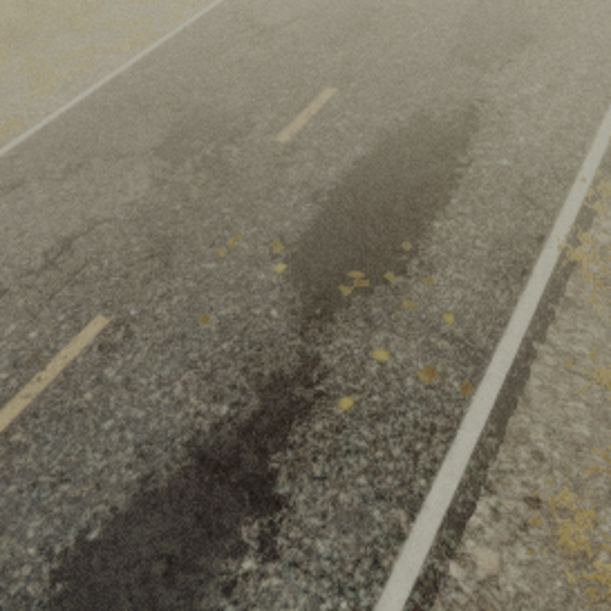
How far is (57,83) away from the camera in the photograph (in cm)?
1136

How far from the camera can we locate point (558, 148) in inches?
360

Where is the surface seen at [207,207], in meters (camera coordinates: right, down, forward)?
(-1.20, -1.21, 8.46)

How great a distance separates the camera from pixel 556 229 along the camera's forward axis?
26.8 feet

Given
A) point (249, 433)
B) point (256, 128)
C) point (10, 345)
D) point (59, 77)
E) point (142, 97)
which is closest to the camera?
point (249, 433)

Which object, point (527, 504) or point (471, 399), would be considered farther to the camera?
point (471, 399)

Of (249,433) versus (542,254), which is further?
(542,254)

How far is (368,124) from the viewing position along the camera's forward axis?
31.4ft

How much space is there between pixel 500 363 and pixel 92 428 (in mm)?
3757

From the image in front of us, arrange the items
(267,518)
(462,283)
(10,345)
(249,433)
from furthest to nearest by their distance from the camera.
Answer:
(462,283) → (10,345) → (249,433) → (267,518)

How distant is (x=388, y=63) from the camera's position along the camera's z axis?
1068 centimetres

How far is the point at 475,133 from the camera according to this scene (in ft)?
30.8

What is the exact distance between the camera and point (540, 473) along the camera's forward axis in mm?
6319

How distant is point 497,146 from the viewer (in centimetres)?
918

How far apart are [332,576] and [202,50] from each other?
8.78 meters

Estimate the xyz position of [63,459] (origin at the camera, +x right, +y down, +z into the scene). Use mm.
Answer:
(-2092, 1292, 6189)

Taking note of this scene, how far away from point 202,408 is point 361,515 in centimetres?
165

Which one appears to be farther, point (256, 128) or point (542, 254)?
point (256, 128)

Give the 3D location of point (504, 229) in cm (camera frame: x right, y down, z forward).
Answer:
(218, -89, 814)

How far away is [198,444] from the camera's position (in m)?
6.29

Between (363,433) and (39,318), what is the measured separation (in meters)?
3.51

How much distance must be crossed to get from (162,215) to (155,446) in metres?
3.14

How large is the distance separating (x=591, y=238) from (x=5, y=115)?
8.61 metres
